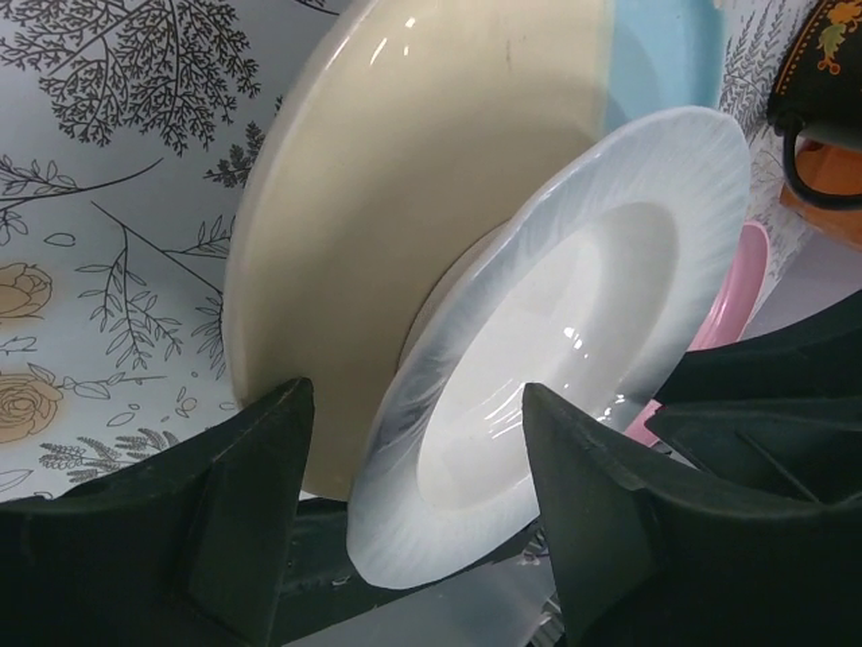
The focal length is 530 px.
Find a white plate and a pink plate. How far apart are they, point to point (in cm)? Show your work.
White plate: at (590, 293), depth ≈ 21.3 cm
Pink plate: at (732, 310), depth ≈ 43.2 cm
Gap across the image ≈ 18.8 cm
Depth gap = 43.2 - 21.3 = 21.9 cm
Straight-line distance = √(gap across the image² + depth gap²) = √(18.8² + 21.9²) = 28.9 cm
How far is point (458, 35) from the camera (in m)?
0.116
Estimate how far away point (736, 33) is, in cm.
30.7
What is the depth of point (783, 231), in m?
0.593
